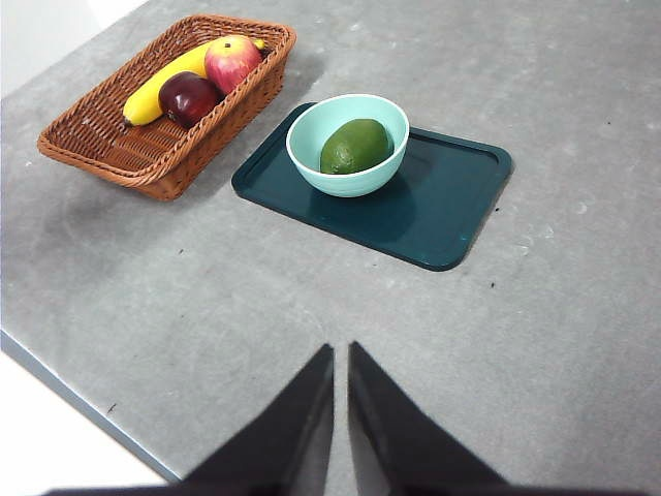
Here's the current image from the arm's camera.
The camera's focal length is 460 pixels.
The distance from the red-orange apple seen at [232, 61] to point [577, 467] is 515 millimetres.
Out of the wicker basket seen at [115, 144] and the dark-green avocado seen at [355, 146], the one further from the camera is the wicker basket.
As far as I can tell, the dark tray seen at [444, 195] is 460 millimetres from the camera.
Looking at point [610, 448] and point [226, 127], the one further back is point [226, 127].
